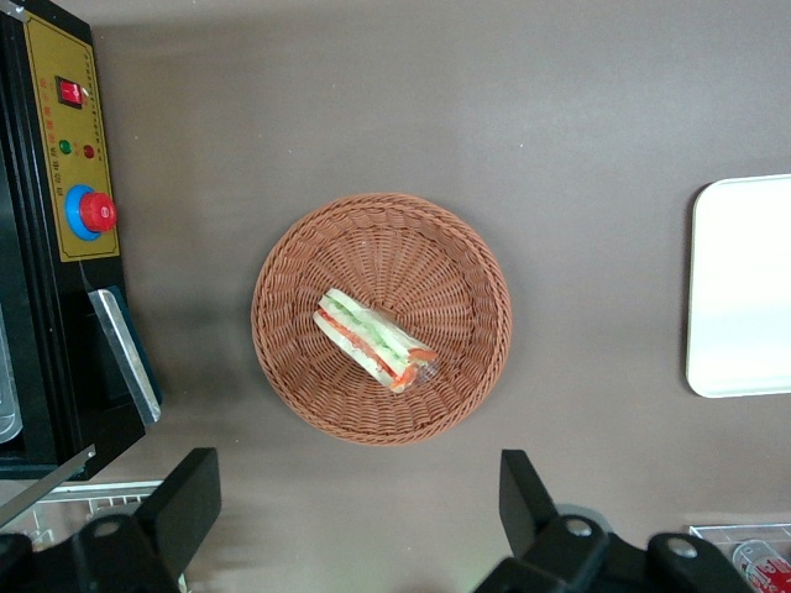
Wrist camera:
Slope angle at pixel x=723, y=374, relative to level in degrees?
1
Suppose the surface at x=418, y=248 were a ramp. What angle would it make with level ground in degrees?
3
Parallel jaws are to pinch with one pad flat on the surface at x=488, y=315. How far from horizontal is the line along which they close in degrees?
30
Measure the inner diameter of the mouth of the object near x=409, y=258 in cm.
28
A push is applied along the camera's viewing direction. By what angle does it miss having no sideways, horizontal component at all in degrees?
12
